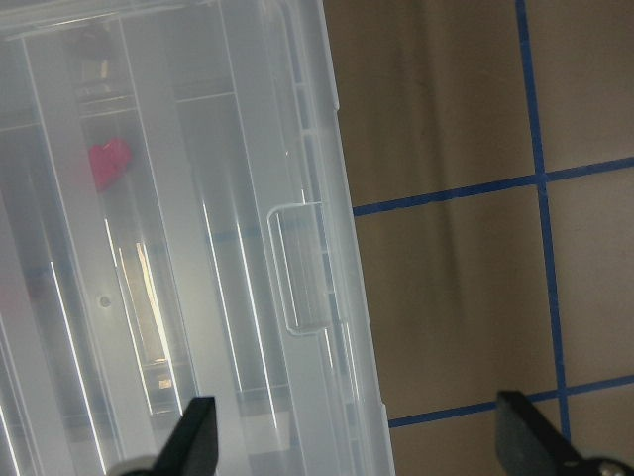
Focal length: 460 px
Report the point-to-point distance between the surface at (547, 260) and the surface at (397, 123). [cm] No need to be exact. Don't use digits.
twenty-one centimetres
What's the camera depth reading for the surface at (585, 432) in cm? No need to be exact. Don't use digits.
fifty-two centimetres
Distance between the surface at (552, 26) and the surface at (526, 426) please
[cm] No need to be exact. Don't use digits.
forty-five centimetres
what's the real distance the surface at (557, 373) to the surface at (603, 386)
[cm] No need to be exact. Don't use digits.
six centimetres
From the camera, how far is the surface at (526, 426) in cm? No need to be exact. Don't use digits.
twelve centimetres
